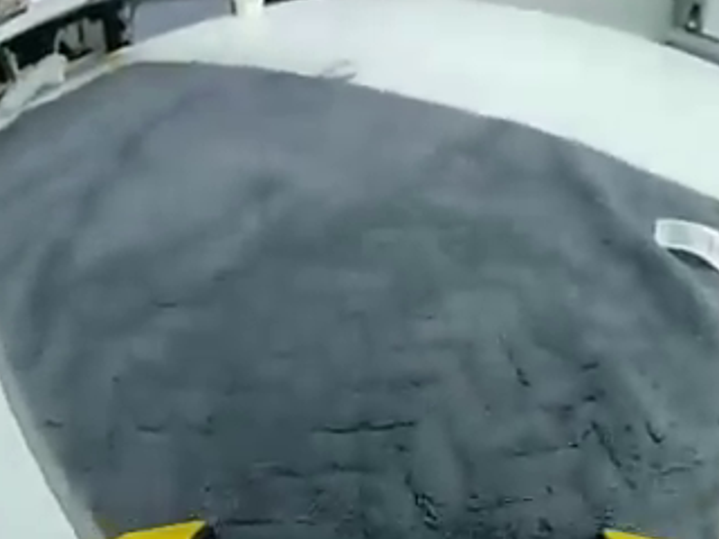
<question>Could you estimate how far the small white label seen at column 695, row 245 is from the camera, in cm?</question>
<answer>20.5 cm</answer>
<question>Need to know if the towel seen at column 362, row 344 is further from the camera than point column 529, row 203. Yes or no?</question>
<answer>no</answer>
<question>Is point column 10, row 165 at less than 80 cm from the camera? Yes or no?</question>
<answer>yes</answer>
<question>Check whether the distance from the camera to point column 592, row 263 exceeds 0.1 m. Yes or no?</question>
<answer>yes</answer>
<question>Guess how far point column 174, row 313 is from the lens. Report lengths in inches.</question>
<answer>7.2 in</answer>
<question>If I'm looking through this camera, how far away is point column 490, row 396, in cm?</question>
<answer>14.5 cm</answer>
